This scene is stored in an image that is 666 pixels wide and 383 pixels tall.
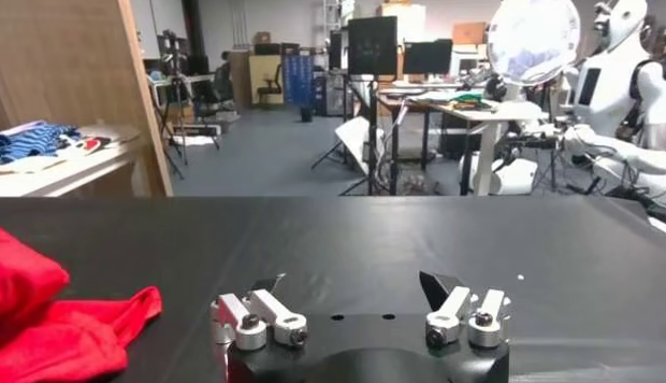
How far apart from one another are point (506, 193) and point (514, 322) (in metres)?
2.53

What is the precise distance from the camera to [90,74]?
52.90 inches

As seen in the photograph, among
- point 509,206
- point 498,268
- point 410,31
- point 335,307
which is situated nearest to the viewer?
point 335,307

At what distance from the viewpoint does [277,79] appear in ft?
22.89

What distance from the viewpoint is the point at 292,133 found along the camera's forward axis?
491.1 centimetres

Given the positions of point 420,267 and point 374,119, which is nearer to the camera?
point 420,267

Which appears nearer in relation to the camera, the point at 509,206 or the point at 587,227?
the point at 587,227

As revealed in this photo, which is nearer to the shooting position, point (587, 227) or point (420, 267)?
point (420, 267)

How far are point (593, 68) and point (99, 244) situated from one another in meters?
1.92

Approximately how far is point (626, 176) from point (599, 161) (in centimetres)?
13.1

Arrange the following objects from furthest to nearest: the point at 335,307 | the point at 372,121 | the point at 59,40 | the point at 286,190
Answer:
1. the point at 286,190
2. the point at 372,121
3. the point at 59,40
4. the point at 335,307

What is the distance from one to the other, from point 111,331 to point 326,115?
5950mm

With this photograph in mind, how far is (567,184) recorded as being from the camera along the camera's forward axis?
2744 millimetres

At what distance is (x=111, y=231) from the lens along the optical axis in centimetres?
53.9

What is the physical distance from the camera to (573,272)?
40.8cm

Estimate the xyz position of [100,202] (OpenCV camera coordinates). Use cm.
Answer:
(-42.7, 2.1, 65.6)

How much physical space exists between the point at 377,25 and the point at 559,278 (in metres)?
1.92

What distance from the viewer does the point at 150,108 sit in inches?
40.69

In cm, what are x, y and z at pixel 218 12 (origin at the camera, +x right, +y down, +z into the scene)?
(-207.0, -323.0, 646.8)

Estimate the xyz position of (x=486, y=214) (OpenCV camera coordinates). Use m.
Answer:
(0.243, 0.037, 0.558)

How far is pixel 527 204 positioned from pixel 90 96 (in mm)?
1525

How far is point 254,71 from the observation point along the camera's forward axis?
6921mm

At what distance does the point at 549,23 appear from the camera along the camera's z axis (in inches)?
52.45
